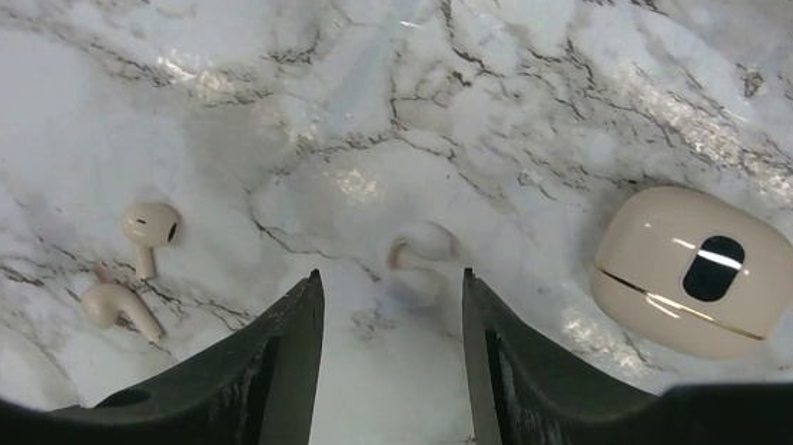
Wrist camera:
Which of the two, the closed beige case or the white earbud, is further from the camera?
a) the closed beige case
b) the white earbud
b)
Before I do anything, I need to know how wide the closed beige case is.
a) 120 mm
b) 52 mm
c) 182 mm
d) 79 mm
b)
